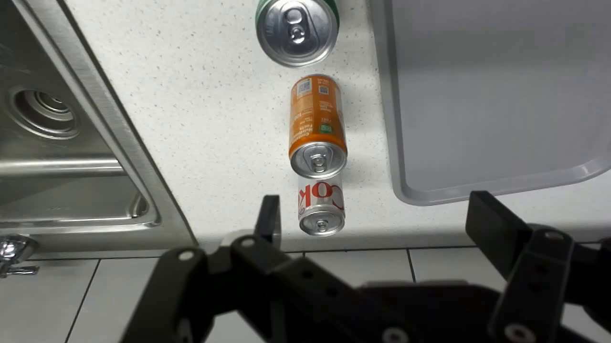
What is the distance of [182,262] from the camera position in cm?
10.3

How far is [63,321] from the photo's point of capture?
62.0 cm

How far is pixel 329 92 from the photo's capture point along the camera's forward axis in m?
0.359

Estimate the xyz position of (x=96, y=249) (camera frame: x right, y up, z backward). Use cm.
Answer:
(-40.9, -15.9, -67.0)

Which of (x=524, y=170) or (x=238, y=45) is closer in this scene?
(x=238, y=45)

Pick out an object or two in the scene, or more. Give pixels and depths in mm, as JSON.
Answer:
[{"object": "green can", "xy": [297, 31], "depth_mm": 231}, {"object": "orange-brown can", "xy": [317, 115], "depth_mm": 331}]

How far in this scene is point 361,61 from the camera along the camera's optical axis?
367 mm

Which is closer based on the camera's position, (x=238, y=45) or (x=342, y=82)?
(x=238, y=45)

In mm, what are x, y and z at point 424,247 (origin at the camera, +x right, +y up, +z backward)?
(225, -155, -679)

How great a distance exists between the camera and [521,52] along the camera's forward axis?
36.0cm

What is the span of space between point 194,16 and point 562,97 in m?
0.413

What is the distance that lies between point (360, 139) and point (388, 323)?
1.290 ft

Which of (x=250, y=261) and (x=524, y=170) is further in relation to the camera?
(x=524, y=170)

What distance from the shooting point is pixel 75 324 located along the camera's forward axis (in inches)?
24.25

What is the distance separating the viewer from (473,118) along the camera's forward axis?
42.7 centimetres

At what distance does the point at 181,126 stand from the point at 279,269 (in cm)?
37.8

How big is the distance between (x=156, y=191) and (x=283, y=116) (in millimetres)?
248

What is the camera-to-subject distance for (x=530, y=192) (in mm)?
547
